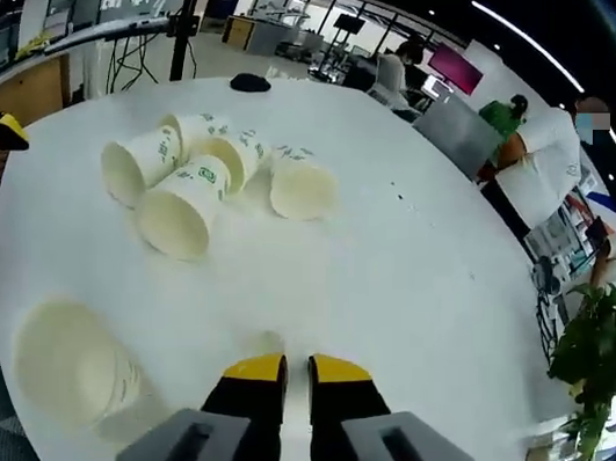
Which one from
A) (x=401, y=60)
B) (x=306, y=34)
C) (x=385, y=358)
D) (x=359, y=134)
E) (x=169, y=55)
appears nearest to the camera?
(x=385, y=358)

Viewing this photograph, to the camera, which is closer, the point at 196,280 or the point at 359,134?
the point at 196,280

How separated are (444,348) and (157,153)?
39.4 cm

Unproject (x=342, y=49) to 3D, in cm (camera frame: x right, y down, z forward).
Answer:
(67.7, -331.3, 351.9)

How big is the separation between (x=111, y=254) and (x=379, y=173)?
0.45m

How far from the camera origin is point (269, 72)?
2.95 meters

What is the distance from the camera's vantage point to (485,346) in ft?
0.91

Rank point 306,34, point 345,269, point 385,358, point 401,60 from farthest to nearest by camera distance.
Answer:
point 306,34
point 401,60
point 345,269
point 385,358

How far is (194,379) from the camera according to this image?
0.473 ft

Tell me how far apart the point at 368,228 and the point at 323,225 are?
72mm

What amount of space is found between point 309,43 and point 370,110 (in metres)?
4.46

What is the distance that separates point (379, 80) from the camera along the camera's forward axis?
65.87 inches

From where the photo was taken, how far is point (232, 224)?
0.815 ft

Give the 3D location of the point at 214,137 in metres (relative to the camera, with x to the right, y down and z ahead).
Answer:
(-0.096, -0.097, 0.226)

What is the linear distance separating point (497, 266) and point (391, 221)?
35.3 cm

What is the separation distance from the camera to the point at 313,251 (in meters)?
0.27

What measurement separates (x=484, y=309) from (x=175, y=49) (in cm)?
91.2

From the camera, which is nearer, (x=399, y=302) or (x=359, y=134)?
(x=399, y=302)

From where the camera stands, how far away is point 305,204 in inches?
10.87

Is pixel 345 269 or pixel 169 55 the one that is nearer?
pixel 345 269

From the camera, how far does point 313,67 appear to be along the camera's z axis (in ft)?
12.56

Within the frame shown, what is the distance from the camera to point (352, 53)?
336.0cm

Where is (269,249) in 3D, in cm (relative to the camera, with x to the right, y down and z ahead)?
(-3.9, 2.0, 24.7)
